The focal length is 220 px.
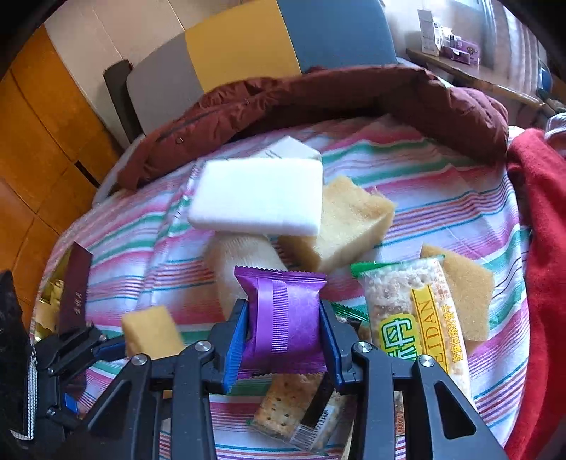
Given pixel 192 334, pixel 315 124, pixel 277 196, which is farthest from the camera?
pixel 315 124

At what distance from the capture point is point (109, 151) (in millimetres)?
973

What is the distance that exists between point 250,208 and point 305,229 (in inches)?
1.53

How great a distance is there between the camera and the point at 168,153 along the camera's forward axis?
11.77 inches

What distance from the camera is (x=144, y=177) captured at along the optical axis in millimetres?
326

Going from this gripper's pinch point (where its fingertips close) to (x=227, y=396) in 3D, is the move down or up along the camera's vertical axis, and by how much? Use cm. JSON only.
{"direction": "down", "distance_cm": 7.7}

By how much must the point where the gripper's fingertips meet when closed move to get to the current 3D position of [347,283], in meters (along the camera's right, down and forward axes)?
(0.050, -0.009, 0.035)

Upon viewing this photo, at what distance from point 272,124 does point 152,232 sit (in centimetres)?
24.8

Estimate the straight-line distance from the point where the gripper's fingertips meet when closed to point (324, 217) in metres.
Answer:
0.07

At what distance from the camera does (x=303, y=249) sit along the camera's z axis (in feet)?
0.50

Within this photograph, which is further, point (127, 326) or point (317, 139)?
point (317, 139)

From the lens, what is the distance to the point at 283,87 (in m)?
0.26

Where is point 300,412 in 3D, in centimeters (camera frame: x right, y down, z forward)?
(1.1, 10.0, 10.5)

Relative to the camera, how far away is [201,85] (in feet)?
2.04

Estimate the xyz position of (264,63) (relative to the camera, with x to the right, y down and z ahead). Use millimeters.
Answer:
(-61, -651, 558)

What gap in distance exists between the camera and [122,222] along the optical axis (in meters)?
0.32

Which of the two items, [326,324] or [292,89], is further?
[292,89]

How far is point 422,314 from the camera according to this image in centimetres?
9.0

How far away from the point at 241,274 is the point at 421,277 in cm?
9.9

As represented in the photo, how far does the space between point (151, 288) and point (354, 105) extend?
1.173 ft

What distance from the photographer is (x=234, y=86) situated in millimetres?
357

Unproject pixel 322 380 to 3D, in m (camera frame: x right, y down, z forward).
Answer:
(0.025, 0.080, 0.113)

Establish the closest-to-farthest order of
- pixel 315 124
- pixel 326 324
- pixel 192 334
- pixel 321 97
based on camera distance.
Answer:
pixel 326 324 < pixel 192 334 < pixel 321 97 < pixel 315 124

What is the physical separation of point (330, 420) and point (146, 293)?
219mm

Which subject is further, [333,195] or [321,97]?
[321,97]

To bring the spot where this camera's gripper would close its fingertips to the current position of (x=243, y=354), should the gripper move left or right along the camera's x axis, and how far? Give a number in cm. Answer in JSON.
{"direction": "left", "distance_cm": 1.9}

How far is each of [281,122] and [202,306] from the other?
28.7cm
